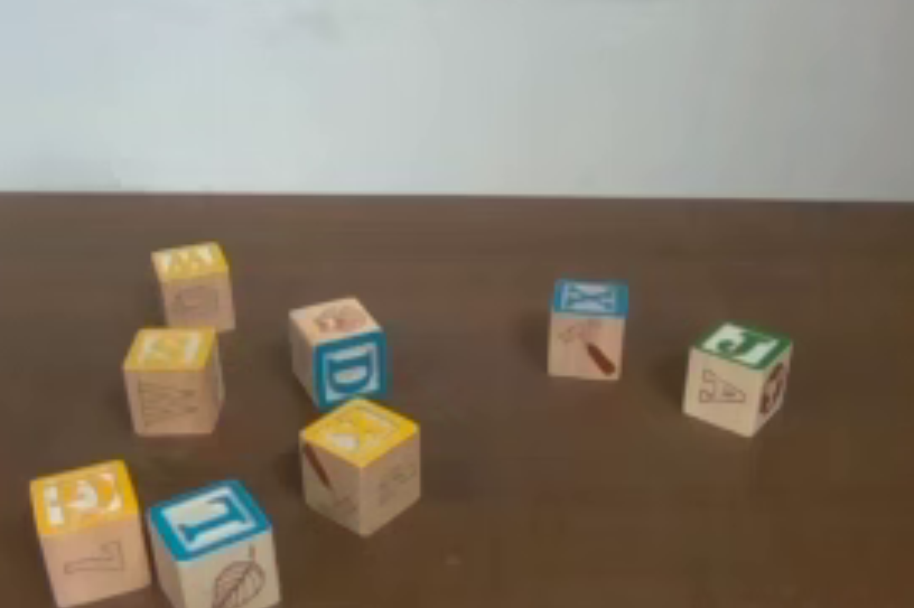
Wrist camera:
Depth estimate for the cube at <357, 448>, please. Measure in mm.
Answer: 364
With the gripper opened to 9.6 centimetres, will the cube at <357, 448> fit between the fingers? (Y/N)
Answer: Y.
